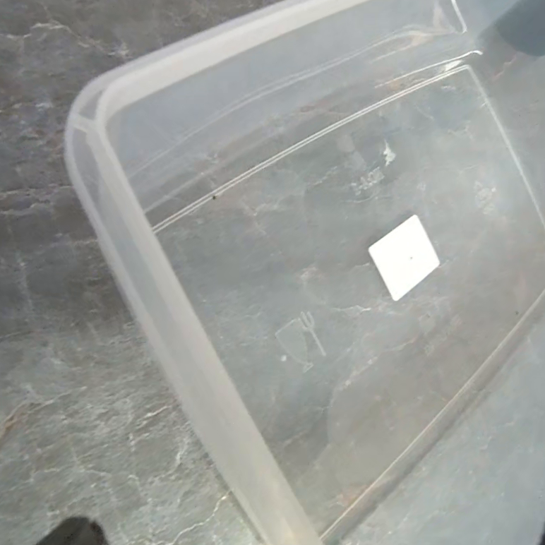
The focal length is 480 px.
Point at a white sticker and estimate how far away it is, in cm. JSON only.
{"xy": [403, 253], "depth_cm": 25.9}
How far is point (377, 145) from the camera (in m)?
0.262
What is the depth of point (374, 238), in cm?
25.1
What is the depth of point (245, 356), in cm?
20.7
